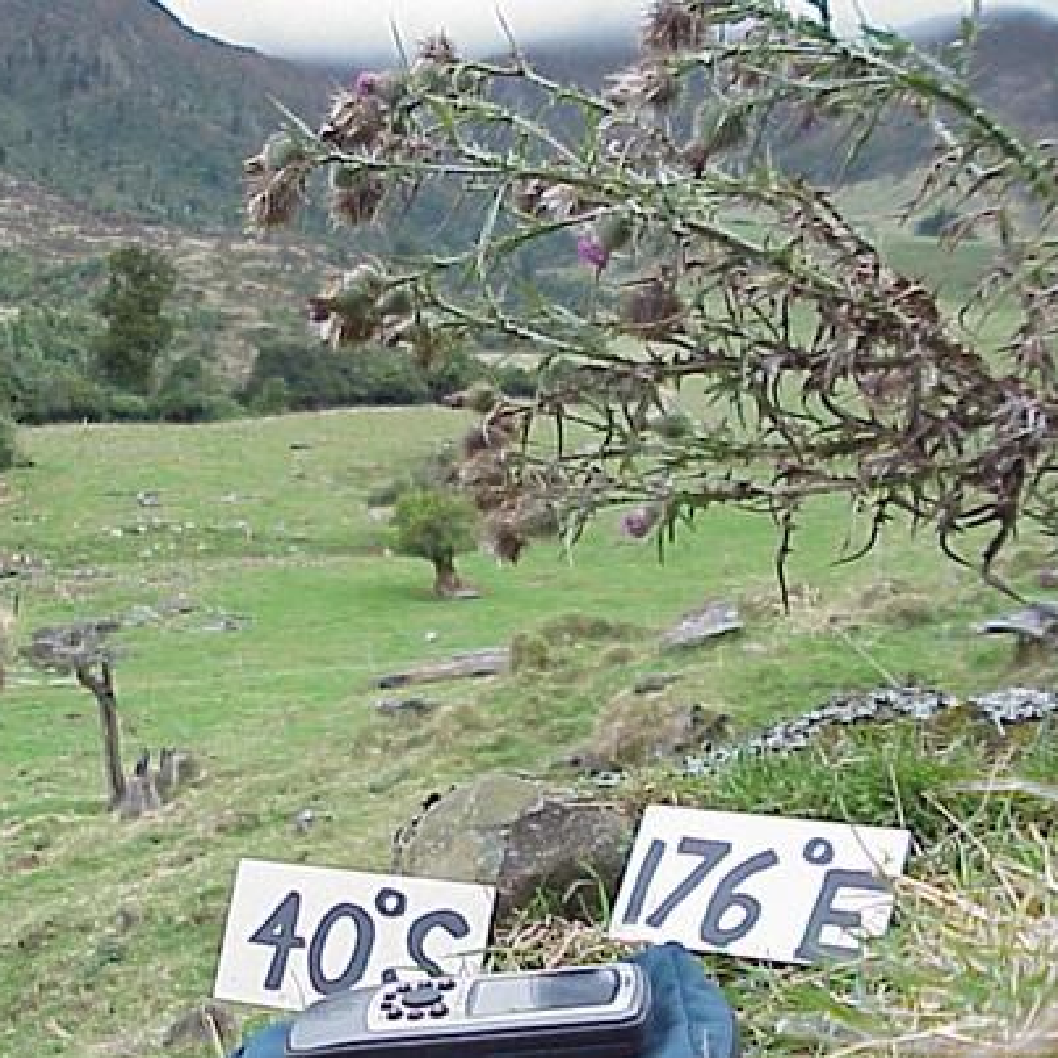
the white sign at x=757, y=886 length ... 0.12 m
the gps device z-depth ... 1.03 m
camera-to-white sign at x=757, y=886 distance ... 1.16 m
